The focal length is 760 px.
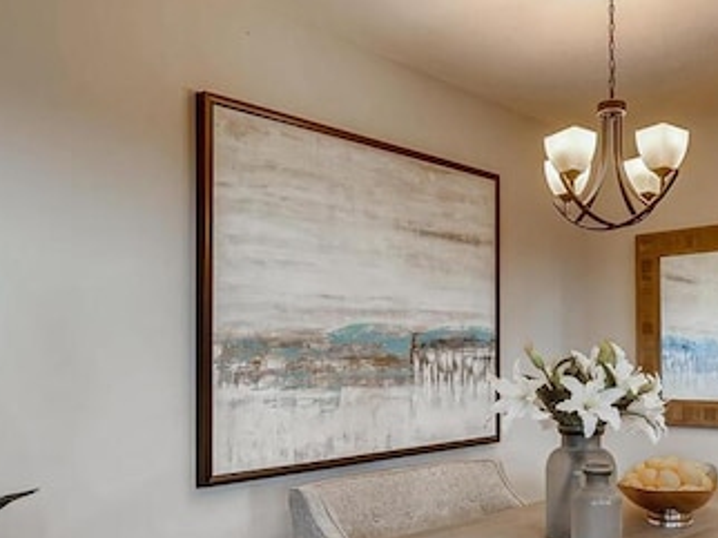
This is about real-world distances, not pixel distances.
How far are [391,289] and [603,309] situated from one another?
1722mm

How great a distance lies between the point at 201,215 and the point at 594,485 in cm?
161

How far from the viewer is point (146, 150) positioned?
2.65 m

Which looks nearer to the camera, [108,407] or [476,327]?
[108,407]

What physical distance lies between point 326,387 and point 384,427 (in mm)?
372

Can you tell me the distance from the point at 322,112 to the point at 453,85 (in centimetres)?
88

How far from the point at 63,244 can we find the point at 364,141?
52.1 inches

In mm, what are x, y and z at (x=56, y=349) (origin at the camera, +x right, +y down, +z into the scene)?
(-910, 254, 2383)

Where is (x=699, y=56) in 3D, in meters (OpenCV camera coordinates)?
(1.47, -0.90, 3.23)

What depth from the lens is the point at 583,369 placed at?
6.79ft

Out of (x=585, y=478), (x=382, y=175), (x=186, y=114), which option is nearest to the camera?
(x=585, y=478)

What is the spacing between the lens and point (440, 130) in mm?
3688

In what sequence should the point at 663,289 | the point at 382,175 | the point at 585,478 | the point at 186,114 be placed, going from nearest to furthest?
the point at 585,478 < the point at 186,114 < the point at 382,175 < the point at 663,289

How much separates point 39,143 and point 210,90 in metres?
0.66

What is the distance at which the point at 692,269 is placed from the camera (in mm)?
4018

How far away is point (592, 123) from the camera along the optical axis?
4.33 metres

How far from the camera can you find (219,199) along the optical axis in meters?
2.77

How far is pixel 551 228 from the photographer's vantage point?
14.2 feet

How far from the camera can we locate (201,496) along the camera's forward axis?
8.73 feet

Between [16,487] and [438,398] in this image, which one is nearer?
[16,487]

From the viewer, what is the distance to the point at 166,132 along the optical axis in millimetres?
2712

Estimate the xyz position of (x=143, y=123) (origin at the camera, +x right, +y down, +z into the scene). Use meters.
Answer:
(-0.70, -0.47, 2.66)

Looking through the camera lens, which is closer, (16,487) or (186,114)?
(16,487)
